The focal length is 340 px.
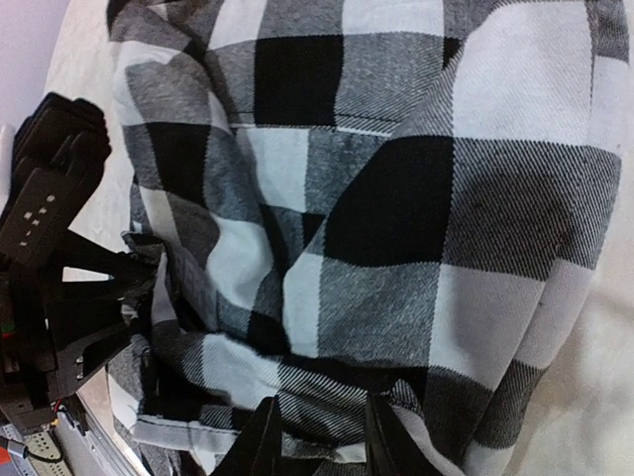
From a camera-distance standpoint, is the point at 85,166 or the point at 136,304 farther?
the point at 136,304

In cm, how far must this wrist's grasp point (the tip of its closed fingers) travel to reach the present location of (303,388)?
1.2

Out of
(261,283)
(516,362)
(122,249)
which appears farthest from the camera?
(122,249)

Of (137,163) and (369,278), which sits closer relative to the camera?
(369,278)

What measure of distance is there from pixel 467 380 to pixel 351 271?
0.055 meters

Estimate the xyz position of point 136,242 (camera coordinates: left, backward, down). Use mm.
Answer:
(105, -175, 3)

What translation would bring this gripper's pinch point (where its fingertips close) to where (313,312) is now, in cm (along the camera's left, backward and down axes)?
(0.3, -2.0, -2.7)

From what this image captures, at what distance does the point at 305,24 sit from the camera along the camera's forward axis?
0.391 feet

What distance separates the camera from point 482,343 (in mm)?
96

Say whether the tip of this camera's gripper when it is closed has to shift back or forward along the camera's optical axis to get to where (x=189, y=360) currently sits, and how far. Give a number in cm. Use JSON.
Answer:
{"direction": "forward", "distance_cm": 3.6}

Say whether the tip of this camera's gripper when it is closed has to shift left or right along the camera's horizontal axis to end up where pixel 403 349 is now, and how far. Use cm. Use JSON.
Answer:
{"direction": "right", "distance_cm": 2.8}

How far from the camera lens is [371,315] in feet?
0.354

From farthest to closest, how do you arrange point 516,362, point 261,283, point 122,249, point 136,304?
1. point 122,249
2. point 136,304
3. point 261,283
4. point 516,362

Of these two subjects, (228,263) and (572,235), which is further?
(228,263)

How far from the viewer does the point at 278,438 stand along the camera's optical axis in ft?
0.289

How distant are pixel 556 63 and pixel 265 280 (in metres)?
0.121

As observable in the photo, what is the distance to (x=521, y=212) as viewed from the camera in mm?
82

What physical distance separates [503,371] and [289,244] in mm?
94

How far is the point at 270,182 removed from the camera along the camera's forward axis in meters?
0.138

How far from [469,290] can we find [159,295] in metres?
0.139

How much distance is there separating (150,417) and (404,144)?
0.452 ft

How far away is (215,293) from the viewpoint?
135 mm

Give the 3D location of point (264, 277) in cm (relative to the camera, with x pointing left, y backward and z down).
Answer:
(2.1, -12.9, 1.6)

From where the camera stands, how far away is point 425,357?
108 millimetres

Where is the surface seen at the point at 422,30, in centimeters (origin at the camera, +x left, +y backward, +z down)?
(-3.7, -10.2, -7.4)

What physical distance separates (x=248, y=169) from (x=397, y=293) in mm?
79

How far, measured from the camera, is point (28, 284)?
9.9 cm
